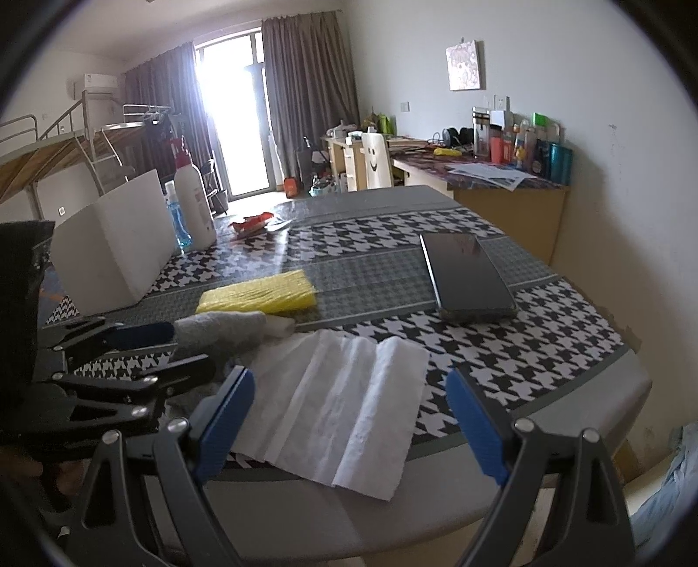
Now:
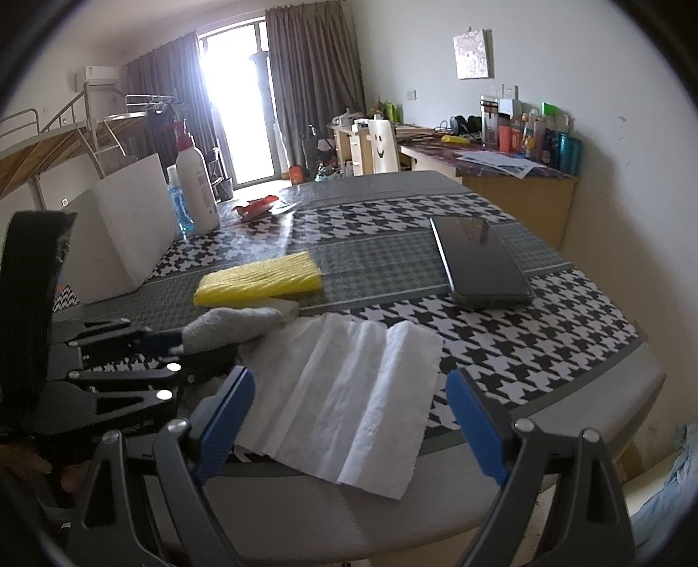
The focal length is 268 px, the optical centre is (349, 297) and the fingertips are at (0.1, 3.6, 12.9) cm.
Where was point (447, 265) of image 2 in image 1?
[435, 281]
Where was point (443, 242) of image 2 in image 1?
[431, 259]
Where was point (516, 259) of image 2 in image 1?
[502, 274]
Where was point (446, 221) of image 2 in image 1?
[436, 238]
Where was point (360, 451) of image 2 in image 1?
[352, 456]
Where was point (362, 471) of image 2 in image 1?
[354, 475]
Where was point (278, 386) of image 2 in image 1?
[276, 398]
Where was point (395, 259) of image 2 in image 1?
[386, 276]
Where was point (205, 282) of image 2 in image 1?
[205, 300]
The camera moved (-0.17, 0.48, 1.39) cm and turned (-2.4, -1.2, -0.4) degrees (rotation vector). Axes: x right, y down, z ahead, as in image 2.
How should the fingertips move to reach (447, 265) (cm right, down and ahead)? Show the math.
Match in image 1: (435, 281)
Lens distortion: small
Without the rotation = (435, 281) rotated by (2.4, 1.2, 0.4) degrees = (442, 270)
Parallax in x = 442 - 447 = -5 px, too small to triangulate
Depth ≈ 23.3 cm
Right of the camera ≈ 9.0 cm
Down from the camera ≈ -3.0 cm
Offset = (right, down, depth) - fingertips = (9.0, -3.0, 23.3) - (0.1, 3.6, 12.9) = (8.9, -6.6, 10.4) cm
Is that point where the fingertips would close? no
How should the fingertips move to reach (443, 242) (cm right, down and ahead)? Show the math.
Match in image 1: (431, 259)
Lens distortion: small
Without the rotation = (431, 259) rotated by (2.4, 1.2, 0.4) degrees = (438, 248)
Parallax in y = 248 - 242 = 6 px, too small to triangulate
Depth ≈ 26.4 cm
Right of the camera ≈ 9.8 cm
Down from the camera ≈ -5.8 cm
Offset = (right, down, depth) - fingertips = (9.8, -5.8, 26.4) - (0.1, 3.6, 12.9) = (9.7, -9.4, 13.5) cm
Is that point where the fingertips would close? no
